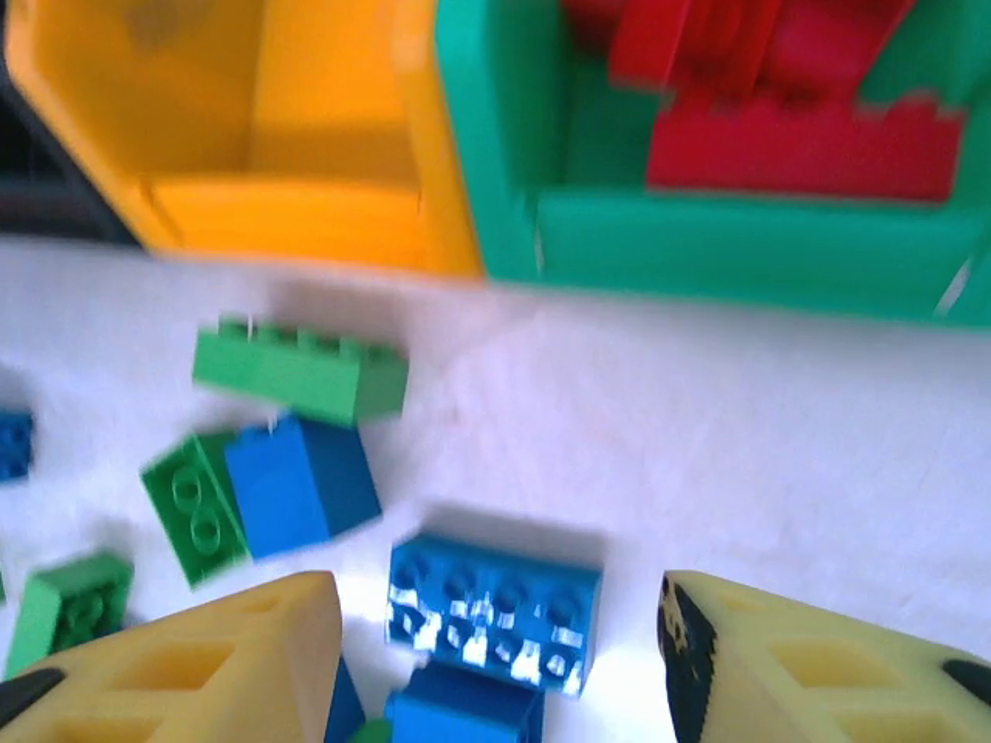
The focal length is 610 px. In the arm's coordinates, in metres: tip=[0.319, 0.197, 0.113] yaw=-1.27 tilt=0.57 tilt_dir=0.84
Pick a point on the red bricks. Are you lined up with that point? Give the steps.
Red bricks: pixel (774, 93)
Spot straight below the gripper: (599, 494)
Gap right in the image ≈ 0.049 m
Gap up in the image ≈ 0.104 m
Image right, in the arm's axes = (cos(yaw), sin(yaw)) = (cos(-1.27), sin(-1.27)) = (0.296, -0.955)
Image up, in the arm's axes = (-sin(yaw), cos(yaw)) = (0.955, 0.296)
Move = gap right × image right + gap up × image up = 0.049 × (0.296, -0.955) + 0.104 × (0.955, 0.296) = (0.114, -0.016) m
Goal = tip + move = (0.319, 0.197) + (0.114, -0.016) = (0.433, 0.181) m
Length of the move = √(0.114² + (-0.016)²) = 0.115 m
Lined up (within 0.02 m)? 0.115 ≥ 0.02, so no
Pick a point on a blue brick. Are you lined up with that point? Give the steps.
Blue brick: pixel (496, 576)
Spot straight below the gripper: (599, 494)
Gap right in the image ≈ -0.028 m
Gap up in the image ≈ -0.022 m
Image right, in the arm's axes = (cos(yaw), sin(yaw)) = (cos(-1.27), sin(-1.27)) = (0.296, -0.955)
Image up, in the arm's axes = (-sin(yaw), cos(yaw)) = (0.955, 0.296)
Move = gap right × image right + gap up × image up = -0.028 × (0.296, -0.955) + (-0.022) × (0.955, 0.296) = (-0.029, 0.020) m
Goal = tip + move = (0.319, 0.197) + (-0.029, 0.020) = (0.290, 0.217) m
Length of the move = √((-0.029)² + 0.020²) = 0.035 m
Lined up (within 0.02 m)? 0.035 ≥ 0.02, so no
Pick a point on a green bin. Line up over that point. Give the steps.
Green bin: pixel (728, 240)
Spot straight below the gripper: (599, 494)
Gap right in the image ≈ 0.037 m
Gap up in the image ≈ 0.065 m
Image right, in the arm's axes = (cos(yaw), sin(yaw)) = (cos(-1.27), sin(-1.27)) = (0.296, -0.955)
Image up, in the arm's axes = (-sin(yaw), cos(yaw)) = (0.955, 0.296)
Move = gap right × image right + gap up × image up = 0.037 × (0.296, -0.955) + 0.065 × (0.955, 0.296) = (0.073, -0.016) m
Goal = tip + move = (0.319, 0.197) + (0.073, -0.016) = (0.392, 0.181) m
Length of the move = √(0.073² + (-0.016)²) = 0.075 m
Lined up before the move (within 0.02 m)? 0.075 ≥ 0.02, so no
